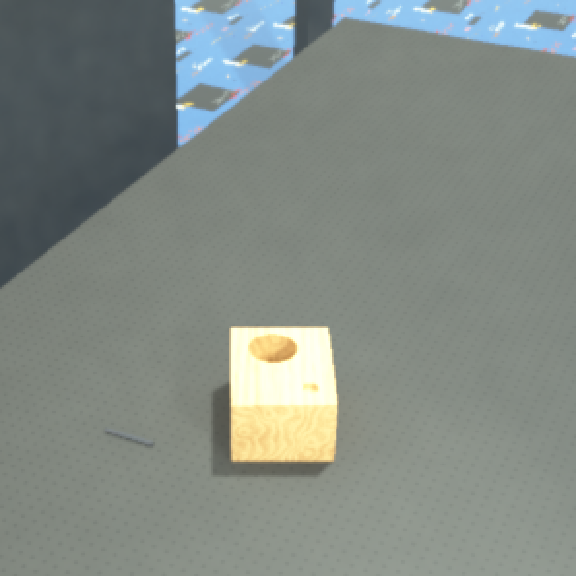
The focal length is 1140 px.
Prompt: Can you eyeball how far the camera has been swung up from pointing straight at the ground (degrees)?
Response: 57

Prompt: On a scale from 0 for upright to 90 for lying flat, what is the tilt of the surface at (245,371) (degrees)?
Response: 90

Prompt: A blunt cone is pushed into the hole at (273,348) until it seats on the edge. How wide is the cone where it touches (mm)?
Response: 33

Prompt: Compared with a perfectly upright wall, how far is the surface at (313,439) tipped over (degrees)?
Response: 0

